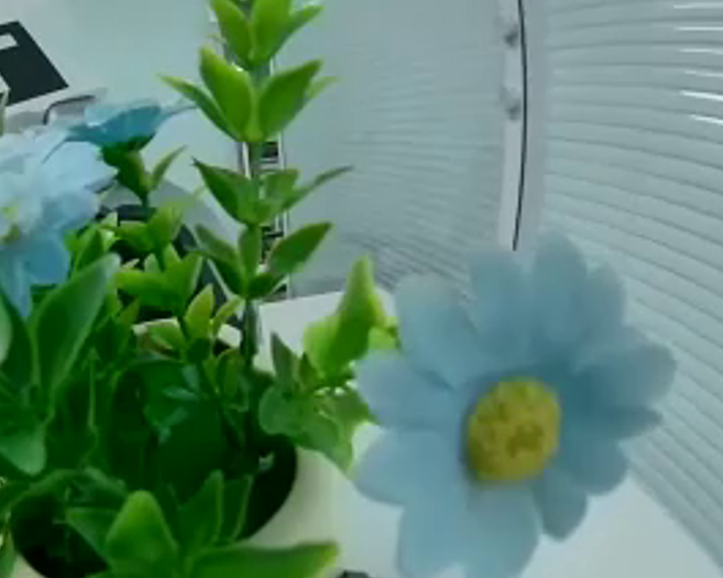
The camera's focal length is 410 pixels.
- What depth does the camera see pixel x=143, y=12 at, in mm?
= 1941
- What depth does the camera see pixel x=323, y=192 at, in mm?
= 1306
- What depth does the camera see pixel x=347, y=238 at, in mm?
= 1209
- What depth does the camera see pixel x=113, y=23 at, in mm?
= 1886
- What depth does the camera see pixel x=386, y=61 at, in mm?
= 886
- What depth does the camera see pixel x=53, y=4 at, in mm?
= 1707
